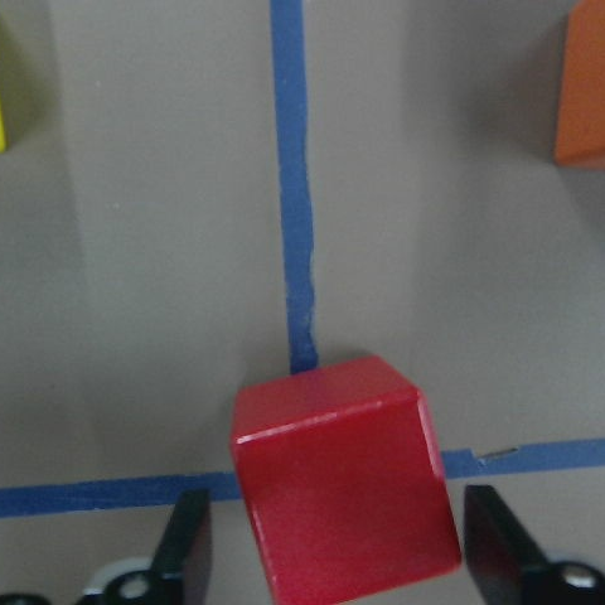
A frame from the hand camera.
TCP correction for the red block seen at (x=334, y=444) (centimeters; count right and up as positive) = [-0.1, 2.5]
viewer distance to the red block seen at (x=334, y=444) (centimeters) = 14.3
